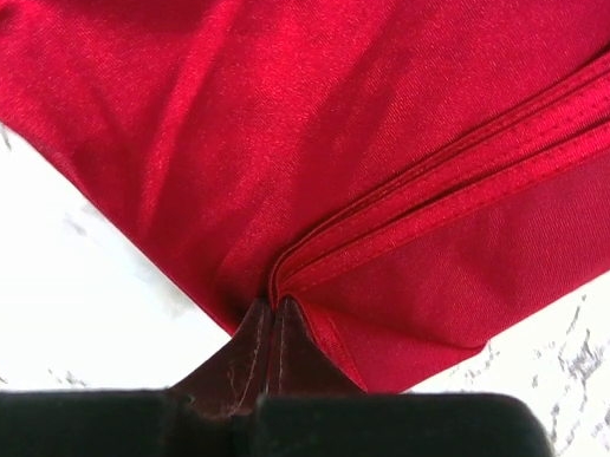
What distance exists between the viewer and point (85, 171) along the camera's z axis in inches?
5.03

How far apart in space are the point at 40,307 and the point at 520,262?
15.6 centimetres

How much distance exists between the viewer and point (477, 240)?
0.497ft

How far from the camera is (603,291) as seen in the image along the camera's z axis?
16.9cm

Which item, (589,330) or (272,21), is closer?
(272,21)

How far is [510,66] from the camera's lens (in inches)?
5.41

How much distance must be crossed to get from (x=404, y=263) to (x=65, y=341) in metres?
0.11

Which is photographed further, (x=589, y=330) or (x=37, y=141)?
(x=589, y=330)

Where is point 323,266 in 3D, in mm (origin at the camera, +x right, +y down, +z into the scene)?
(6, 12, 147)

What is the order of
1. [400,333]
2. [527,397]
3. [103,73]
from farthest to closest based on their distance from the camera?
[527,397] → [400,333] → [103,73]

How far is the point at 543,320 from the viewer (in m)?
0.17

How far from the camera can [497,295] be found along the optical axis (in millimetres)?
158

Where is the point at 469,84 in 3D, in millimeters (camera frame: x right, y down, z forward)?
(48, -42, 138)

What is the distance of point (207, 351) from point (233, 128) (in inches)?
2.99

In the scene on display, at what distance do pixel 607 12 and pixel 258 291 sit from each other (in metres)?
0.13

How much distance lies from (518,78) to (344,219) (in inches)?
2.58

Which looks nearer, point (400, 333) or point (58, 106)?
point (58, 106)

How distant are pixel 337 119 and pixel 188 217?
0.05 m

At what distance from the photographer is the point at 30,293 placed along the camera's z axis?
14.1cm

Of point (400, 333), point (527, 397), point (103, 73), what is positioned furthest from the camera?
point (527, 397)

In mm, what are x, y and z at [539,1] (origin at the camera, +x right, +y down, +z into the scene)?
(65, -63, 131)

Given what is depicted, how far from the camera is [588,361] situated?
0.18 meters

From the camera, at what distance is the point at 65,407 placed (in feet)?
0.11
